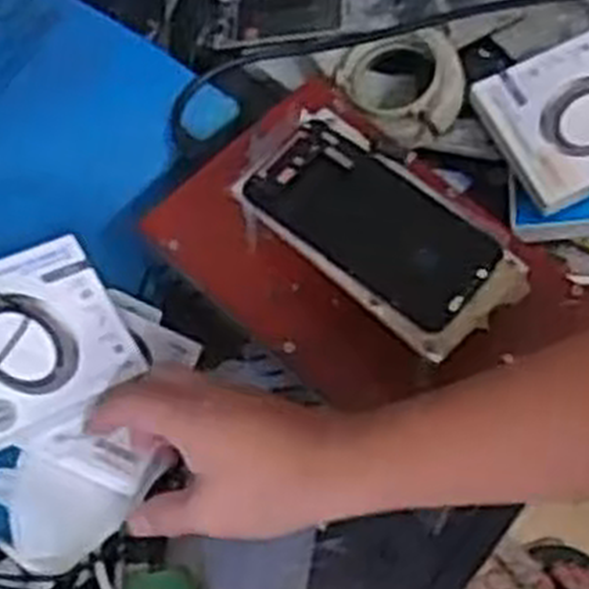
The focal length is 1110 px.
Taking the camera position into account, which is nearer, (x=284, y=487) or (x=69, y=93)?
(x=284, y=487)

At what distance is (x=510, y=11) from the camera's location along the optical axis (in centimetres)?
77.0

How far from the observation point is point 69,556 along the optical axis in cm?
65.1

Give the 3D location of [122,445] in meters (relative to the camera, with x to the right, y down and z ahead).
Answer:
(-0.102, 0.090, 0.667)

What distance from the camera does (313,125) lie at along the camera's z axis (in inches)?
26.10

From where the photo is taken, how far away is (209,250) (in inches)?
27.23

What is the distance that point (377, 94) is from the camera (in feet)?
2.749

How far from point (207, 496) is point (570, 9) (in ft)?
1.411

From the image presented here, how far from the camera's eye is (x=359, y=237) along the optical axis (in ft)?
2.055

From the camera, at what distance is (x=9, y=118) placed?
696 mm

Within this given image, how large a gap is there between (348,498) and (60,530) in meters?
0.195

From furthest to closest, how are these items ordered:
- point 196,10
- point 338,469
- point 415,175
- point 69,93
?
point 196,10 > point 69,93 > point 415,175 > point 338,469

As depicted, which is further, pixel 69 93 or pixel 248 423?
pixel 69 93

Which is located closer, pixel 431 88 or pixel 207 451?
pixel 207 451

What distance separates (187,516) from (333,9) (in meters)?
0.402

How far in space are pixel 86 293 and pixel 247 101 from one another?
232mm

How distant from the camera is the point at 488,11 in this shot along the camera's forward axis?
2.519 feet

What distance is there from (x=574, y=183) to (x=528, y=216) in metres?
0.037

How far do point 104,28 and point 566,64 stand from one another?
0.314 m

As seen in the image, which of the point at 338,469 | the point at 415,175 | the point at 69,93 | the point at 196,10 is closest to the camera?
the point at 338,469

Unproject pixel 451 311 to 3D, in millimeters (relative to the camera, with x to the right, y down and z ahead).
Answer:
(86, 9, 609)

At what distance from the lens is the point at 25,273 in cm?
68.2

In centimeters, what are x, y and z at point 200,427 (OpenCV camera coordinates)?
(-4.9, 6.9, 58.6)
